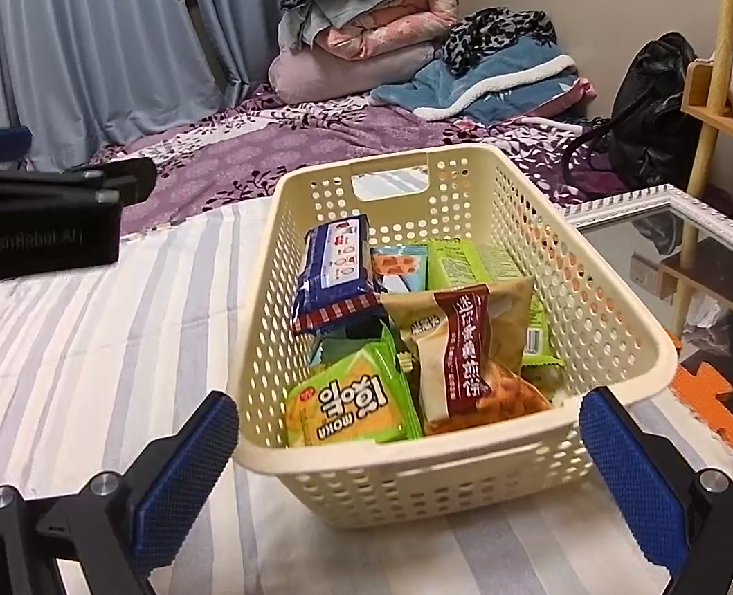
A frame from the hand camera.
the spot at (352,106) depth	47.5in.
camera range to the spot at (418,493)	7.1in.
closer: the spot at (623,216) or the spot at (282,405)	The spot at (282,405).
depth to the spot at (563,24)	36.5in.
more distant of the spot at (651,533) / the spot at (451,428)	The spot at (451,428).
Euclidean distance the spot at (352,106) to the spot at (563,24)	26.8in.
